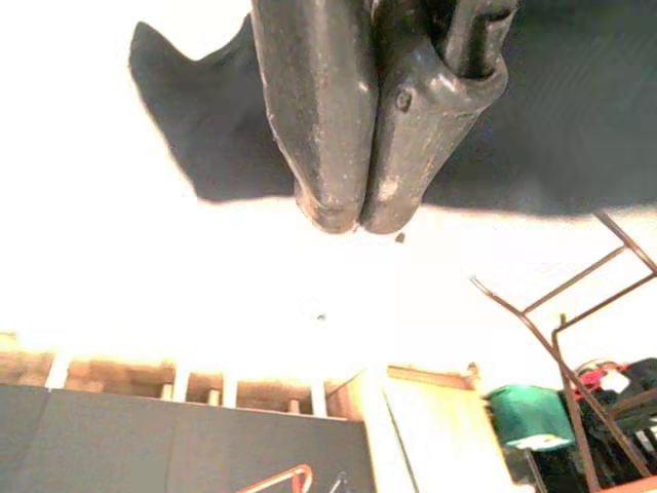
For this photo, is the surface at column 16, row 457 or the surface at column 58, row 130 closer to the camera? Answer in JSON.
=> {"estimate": "surface at column 58, row 130"}
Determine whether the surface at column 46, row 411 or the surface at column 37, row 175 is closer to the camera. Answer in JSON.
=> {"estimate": "surface at column 37, row 175"}
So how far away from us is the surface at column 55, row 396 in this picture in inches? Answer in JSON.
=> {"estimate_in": 42.1}
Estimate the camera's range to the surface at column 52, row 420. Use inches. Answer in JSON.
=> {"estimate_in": 40.7}
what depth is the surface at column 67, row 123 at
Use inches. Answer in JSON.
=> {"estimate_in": 32.0}
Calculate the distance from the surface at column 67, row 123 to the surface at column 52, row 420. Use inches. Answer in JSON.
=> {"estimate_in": 29.2}
